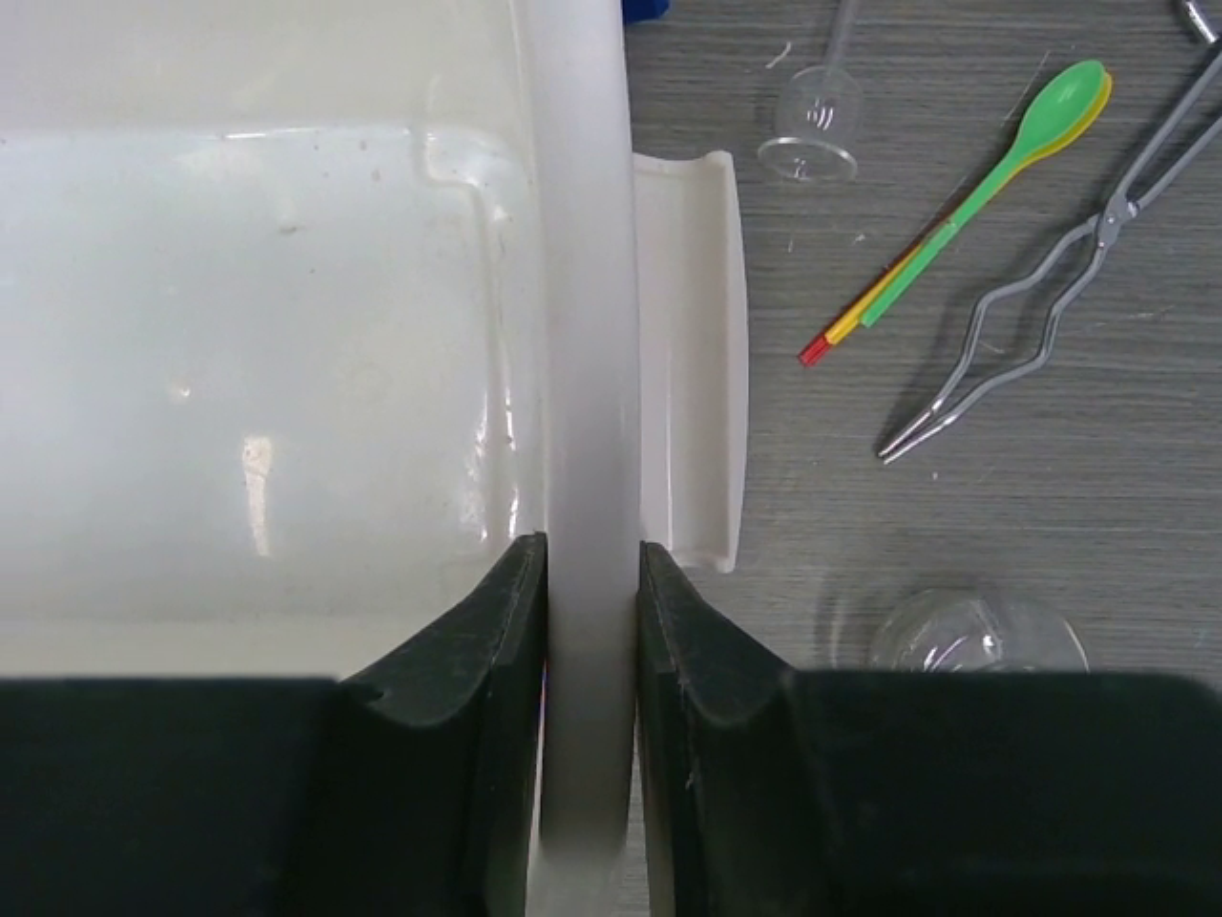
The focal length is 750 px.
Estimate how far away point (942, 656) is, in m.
0.302
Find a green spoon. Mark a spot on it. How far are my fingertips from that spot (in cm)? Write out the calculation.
Where the fingertips would meet: pixel (589, 557), depth ≈ 14.9 cm
Green spoon: pixel (1075, 96), depth ≈ 26.6 cm
Ahead = object depth − fingertip depth = 26.6 − 14.9 = 11.7 cm
Right of the fingertips ≈ 17.3 cm
Down from the fingertips ≈ -15.1 cm
Distance = √(ahead² + right² + down²) = √(11.7² + 17.3² + (-15.1)²) = 25.8 cm
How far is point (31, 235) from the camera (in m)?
0.274
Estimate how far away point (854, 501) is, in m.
0.294
